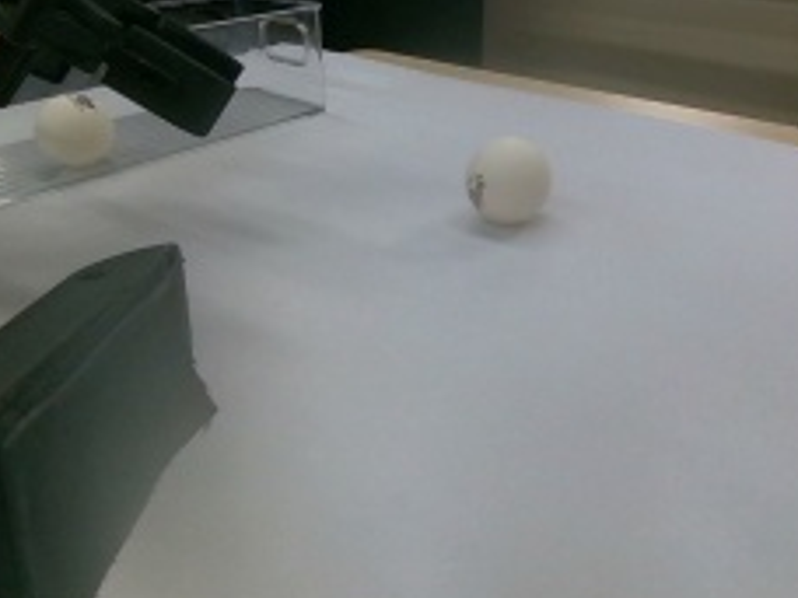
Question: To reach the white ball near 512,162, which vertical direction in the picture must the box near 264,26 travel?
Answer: down

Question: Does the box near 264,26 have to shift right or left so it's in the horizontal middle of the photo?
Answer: right

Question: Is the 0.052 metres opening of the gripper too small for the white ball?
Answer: no

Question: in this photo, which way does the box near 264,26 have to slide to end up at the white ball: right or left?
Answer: right

